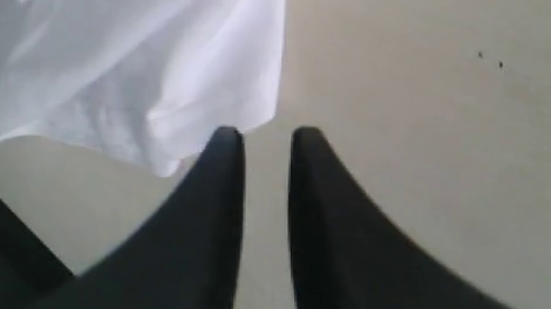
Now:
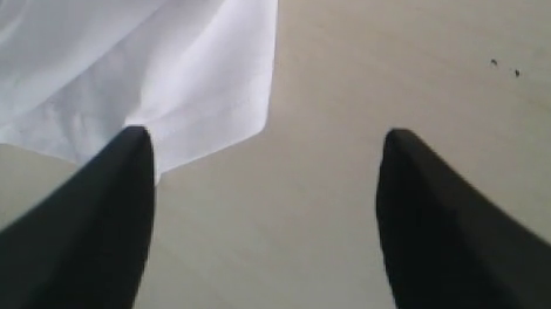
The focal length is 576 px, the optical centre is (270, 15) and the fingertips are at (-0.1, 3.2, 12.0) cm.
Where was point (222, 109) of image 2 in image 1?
[235, 102]
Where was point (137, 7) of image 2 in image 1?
[157, 11]
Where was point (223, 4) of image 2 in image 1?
[235, 7]
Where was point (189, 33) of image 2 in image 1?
[205, 33]
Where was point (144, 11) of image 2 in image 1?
[163, 14]
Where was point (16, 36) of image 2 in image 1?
[46, 38]
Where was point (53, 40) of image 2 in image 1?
[80, 41]
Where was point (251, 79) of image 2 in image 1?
[261, 74]
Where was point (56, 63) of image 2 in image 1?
[83, 62]
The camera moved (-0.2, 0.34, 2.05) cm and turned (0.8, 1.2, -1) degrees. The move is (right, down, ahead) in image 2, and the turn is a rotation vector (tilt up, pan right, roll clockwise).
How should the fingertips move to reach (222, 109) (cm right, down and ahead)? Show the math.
Same point in image 1: (235, 102)
Lens distortion: small
Corrected for the turn = (235, 102) rotated by (-0.8, -1.2, 1) degrees = (221, 110)
Shift in x = 221 − 222 = -1 px, too small to triangulate
Estimated depth ≈ 22.2 cm
Right of the camera = (x − centre x) × depth / focal length = (222 − 270) × 22.2 / 576 = -1.8 cm
Down from the camera = (y − centre y) × depth / focal length = (109 − 15) × 22.2 / 576 = 3.6 cm
Offset = (right, down, depth) − fingertips = (-1.8, 3.6, 22.2) − (-0.1, 3.2, 12.0) = (-1.7, 0.4, 10.2) cm
Would closing now pinch that exact spot? no
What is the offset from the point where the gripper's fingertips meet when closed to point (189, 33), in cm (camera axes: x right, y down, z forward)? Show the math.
Same point in image 1: (205, 33)
Lens distortion: small
Corrected for the turn = (205, 33) rotated by (-0.8, -1.2, 1) degrees = (192, 40)
Shift in y = 40 − 33 = 7 px, too small to triangulate
Estimated depth ≈ 21.7 cm
Right of the camera = (x − centre x) × depth / focal length = (189 − 270) × 21.7 / 576 = -3.1 cm
Down from the camera = (y − centre y) × depth / focal length = (33 − 15) × 21.7 / 576 = 0.7 cm
Offset = (right, down, depth) − fingertips = (-3.1, 0.7, 21.7) − (-0.1, 3.2, 12.0) = (-3.0, -2.5, 9.7) cm
Would closing now pinch that exact spot? no
